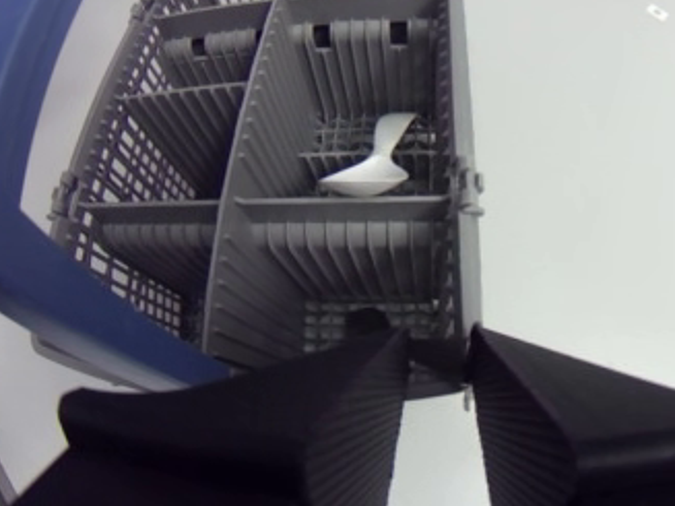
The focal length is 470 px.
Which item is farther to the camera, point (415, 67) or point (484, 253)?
point (484, 253)

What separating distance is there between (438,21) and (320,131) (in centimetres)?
8.9

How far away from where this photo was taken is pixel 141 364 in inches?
3.33

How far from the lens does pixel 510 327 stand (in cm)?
22.7

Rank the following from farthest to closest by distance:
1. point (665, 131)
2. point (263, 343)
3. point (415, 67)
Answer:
1. point (665, 131)
2. point (415, 67)
3. point (263, 343)

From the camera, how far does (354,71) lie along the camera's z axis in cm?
21.5

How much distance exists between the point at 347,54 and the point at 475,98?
0.112 metres

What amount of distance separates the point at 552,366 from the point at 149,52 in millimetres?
219

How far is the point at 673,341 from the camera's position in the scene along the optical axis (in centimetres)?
20.5

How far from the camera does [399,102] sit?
223 millimetres

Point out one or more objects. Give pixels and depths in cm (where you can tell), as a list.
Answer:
- grey cutlery basket [279,155]: 19.3 cm
- white spoon [366,166]

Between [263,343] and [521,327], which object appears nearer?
[263,343]

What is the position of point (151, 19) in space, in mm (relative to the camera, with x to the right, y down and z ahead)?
(-97, -108, 197)

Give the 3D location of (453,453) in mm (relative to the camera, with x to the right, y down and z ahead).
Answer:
(52, 100, 212)

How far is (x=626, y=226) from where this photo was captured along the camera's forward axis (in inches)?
9.14

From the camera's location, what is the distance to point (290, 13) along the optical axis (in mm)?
189

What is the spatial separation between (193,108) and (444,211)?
11.6 centimetres

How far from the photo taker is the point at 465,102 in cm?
14.2
